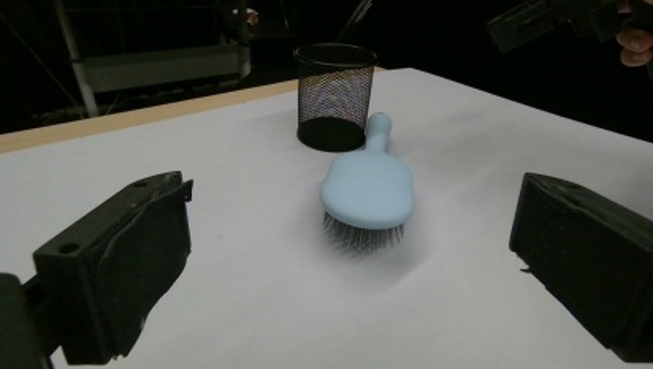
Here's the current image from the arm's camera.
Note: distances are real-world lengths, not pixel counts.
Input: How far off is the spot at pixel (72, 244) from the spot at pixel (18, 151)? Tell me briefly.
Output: Around 15.3 inches.
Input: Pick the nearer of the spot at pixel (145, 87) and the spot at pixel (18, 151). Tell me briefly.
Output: The spot at pixel (18, 151) is in front.
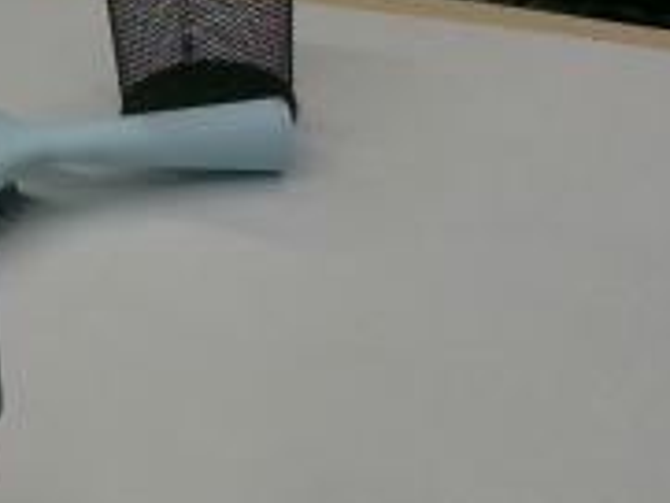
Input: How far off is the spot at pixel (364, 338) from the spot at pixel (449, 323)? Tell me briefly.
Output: Around 1.2 inches.
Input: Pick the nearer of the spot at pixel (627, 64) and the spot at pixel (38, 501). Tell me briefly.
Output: The spot at pixel (38, 501) is in front.
